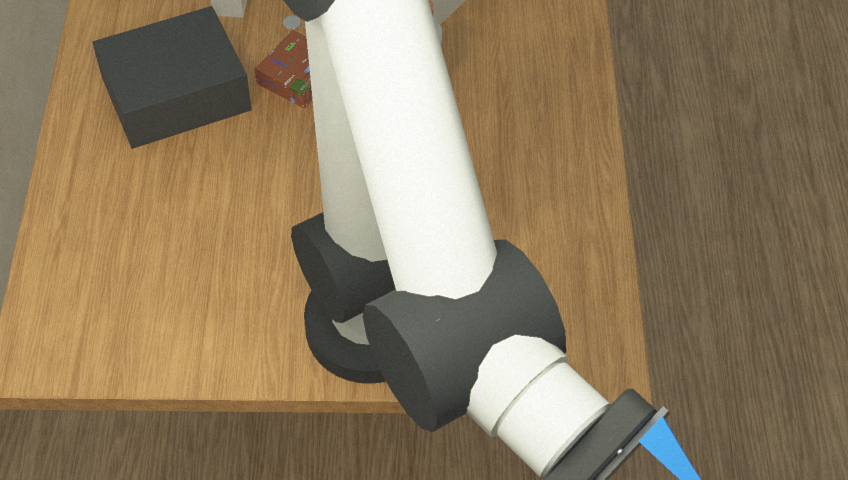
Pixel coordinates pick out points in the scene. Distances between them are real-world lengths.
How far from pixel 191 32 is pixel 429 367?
0.787 metres

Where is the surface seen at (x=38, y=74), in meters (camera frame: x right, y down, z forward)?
(-0.722, -0.310, 2.422)

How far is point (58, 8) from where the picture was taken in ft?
8.388

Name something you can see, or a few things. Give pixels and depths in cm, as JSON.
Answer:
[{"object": "box", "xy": [287, 70], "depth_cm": 158.4}]

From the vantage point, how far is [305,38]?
1615 millimetres

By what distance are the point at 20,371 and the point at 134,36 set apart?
43.6cm

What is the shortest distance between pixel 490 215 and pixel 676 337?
0.910 metres

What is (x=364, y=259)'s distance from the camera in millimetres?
1227

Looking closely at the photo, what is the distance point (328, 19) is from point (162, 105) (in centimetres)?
61.5

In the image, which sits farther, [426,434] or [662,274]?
[662,274]

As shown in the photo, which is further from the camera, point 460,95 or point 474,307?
point 460,95

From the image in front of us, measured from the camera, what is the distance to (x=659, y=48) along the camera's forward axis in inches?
106.58

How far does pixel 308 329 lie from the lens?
1369 mm

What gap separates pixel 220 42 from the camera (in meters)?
1.558

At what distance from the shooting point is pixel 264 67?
1.586 metres

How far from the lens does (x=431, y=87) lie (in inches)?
36.87

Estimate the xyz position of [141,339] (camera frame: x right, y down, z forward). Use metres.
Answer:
(-0.305, 0.107, 1.396)

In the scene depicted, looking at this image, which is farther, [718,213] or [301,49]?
[718,213]
